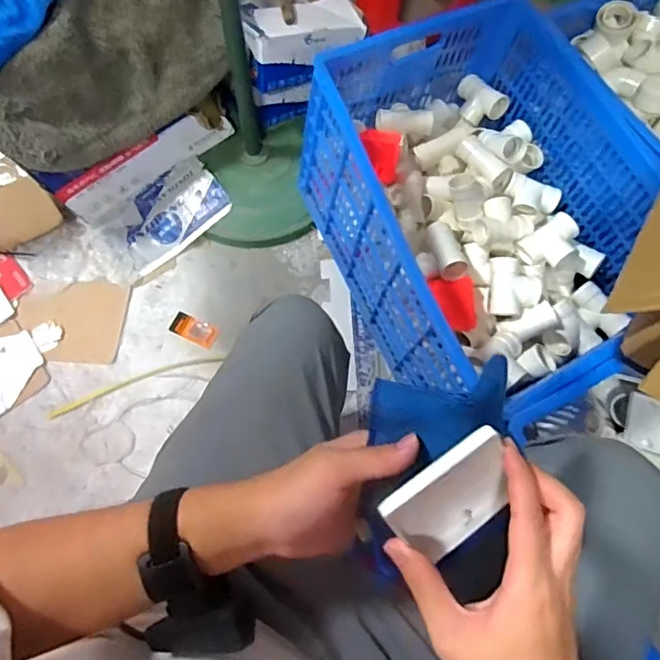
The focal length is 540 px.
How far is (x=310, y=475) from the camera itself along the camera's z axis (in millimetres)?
353

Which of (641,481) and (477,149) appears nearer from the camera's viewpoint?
(641,481)

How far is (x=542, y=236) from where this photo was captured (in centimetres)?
103.3

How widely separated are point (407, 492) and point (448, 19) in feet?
3.122

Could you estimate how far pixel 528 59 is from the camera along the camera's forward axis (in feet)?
3.362

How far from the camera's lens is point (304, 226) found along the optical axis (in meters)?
1.257

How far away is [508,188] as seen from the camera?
107.5 centimetres

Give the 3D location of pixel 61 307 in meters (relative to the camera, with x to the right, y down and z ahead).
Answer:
(-0.589, -0.055, 1.170)

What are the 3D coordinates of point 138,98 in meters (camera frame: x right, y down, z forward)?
(-0.384, -0.466, 1.018)

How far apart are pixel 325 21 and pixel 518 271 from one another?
645 mm

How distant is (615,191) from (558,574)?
0.848 m

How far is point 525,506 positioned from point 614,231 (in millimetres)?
844

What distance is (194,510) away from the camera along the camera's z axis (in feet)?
1.233

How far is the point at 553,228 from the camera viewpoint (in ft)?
3.375

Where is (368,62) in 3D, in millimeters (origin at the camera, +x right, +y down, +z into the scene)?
(70, -490, 929)

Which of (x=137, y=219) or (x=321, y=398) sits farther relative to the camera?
(x=137, y=219)

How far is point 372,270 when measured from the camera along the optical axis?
1000 millimetres

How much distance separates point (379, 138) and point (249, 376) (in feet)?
2.032

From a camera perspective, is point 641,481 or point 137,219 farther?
point 137,219

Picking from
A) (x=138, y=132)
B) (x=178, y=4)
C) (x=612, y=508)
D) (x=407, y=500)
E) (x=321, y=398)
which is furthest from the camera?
(x=138, y=132)

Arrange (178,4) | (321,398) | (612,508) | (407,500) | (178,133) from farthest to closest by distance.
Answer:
1. (178,133)
2. (178,4)
3. (321,398)
4. (612,508)
5. (407,500)

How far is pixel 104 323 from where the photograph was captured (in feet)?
3.858

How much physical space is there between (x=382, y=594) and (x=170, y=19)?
3.283 ft
